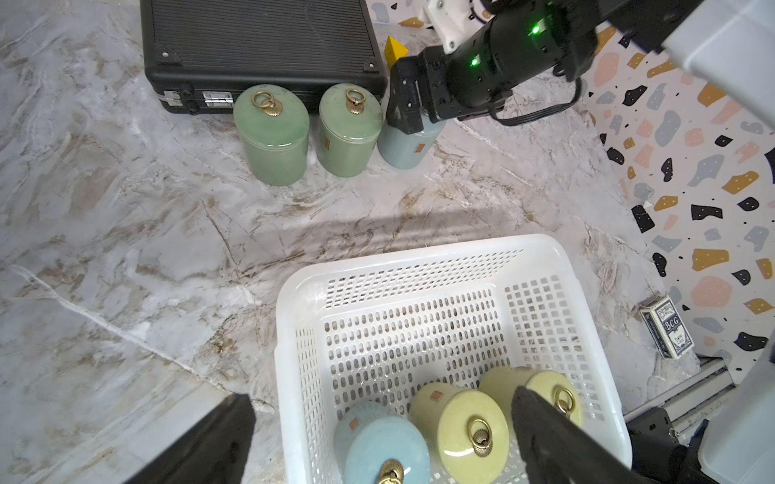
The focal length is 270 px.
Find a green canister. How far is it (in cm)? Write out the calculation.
Pixel: (270, 113)
Endpoints: (243, 145), (309, 123)
Size in the image = √((309 - 243)² + (145 - 123)²) = 70 px
True size ≈ 7.5 cm
Depth = focal length · true size / size in the image = 270 · 7.5 / 70 = 28.9 cm
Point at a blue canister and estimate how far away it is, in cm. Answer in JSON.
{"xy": [380, 447], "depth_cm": 23.6}
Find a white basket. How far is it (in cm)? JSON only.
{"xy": [388, 323], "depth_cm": 35.8}
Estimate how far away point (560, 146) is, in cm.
55.8
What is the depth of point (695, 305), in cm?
55.5
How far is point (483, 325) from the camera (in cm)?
39.7
